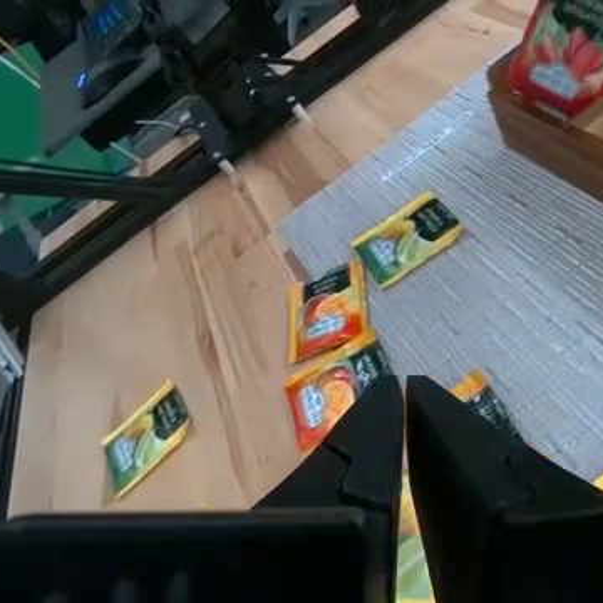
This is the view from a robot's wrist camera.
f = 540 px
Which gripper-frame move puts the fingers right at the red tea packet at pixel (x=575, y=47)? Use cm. 12.5 centimeters to the right / 8.9 centimeters up / 28.1 centimeters forward
